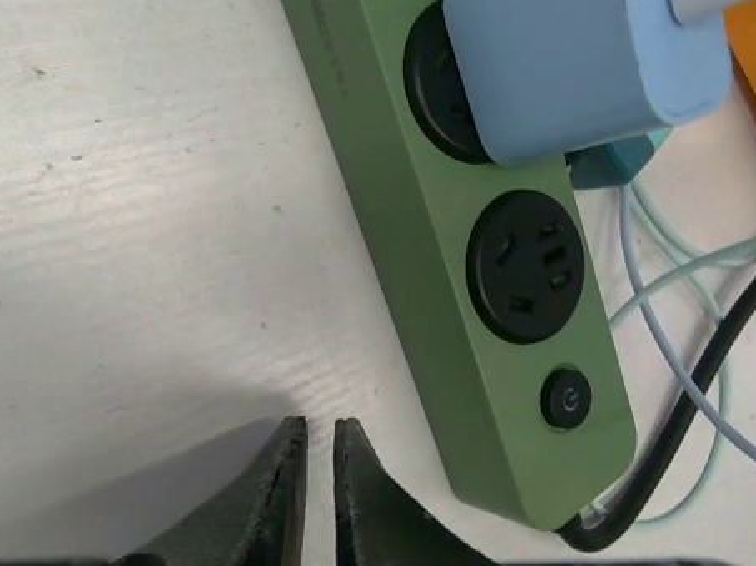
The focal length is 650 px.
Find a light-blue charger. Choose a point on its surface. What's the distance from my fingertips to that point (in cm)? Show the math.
Where the fingertips would meet: pixel (323, 429), depth ≈ 14.8 cm
Light-blue charger: pixel (575, 57), depth ≈ 11.5 cm
Ahead = object depth - fingertip depth = 11.5 - 14.8 = -3.3 cm
Right of the fingertips ≈ 4.7 cm
Down from the fingertips ≈ -7.2 cm
Straight-line distance = √(ahead² + right² + down²) = √((-3.3)² + 4.7² + (-7.2)²) = 9.2 cm
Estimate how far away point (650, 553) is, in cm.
22.7
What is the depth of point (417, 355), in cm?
16.7
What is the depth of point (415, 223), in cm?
14.6
